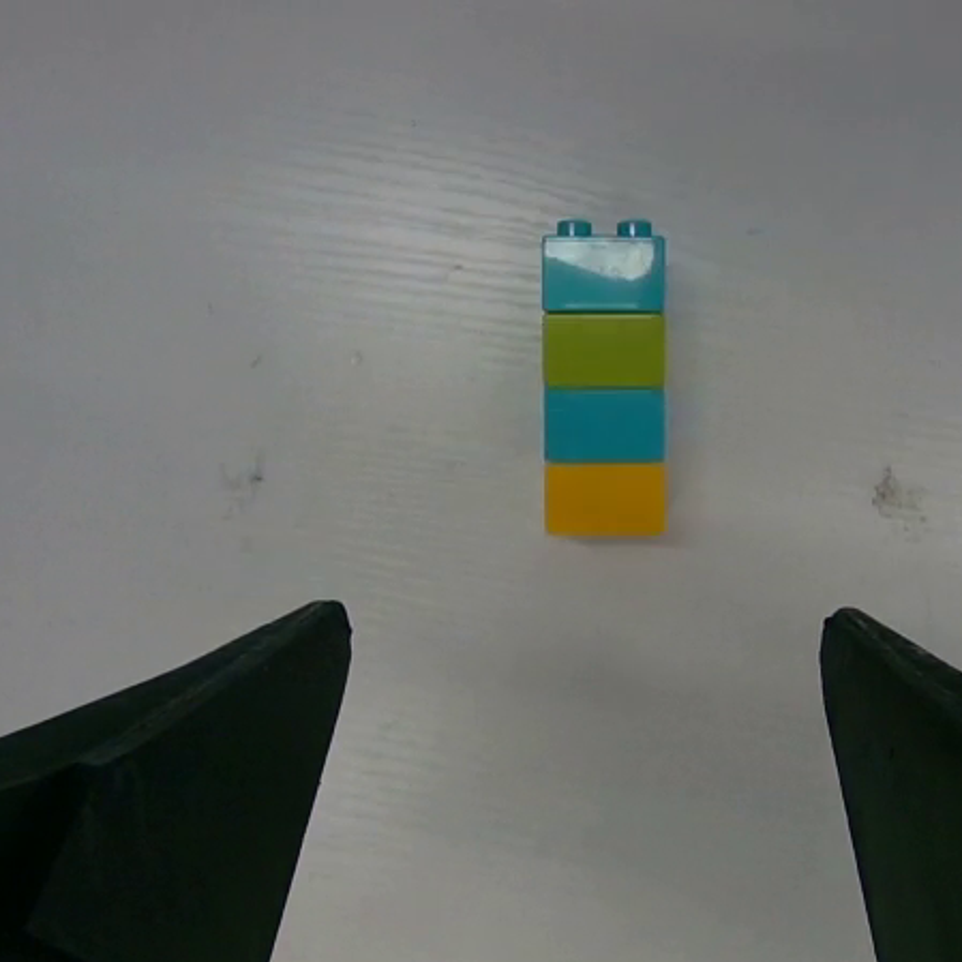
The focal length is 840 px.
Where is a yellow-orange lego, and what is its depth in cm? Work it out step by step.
Position in the image: (590, 498)
Opposite edges: (547, 500), (665, 500)
Span in pixels = 665 - 547 = 118 px
Physical span: about 3.1 cm
Depth = focal length * physical span / span in pixels = 840 * 3.1 / 118 = 22.1 cm
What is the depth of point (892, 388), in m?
0.245
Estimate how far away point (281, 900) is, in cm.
12.1
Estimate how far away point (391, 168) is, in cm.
24.0
